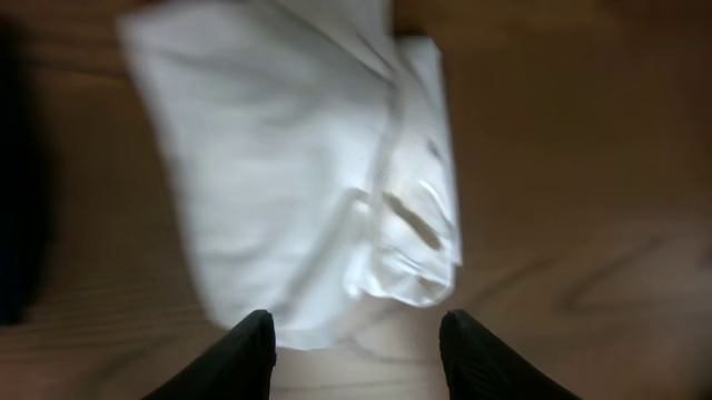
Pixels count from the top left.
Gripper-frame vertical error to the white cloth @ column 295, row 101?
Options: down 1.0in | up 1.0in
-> up 1.0in
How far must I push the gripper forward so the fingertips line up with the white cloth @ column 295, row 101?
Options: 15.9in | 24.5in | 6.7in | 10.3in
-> 6.7in
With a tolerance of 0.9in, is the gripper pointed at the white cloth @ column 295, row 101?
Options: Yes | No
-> No
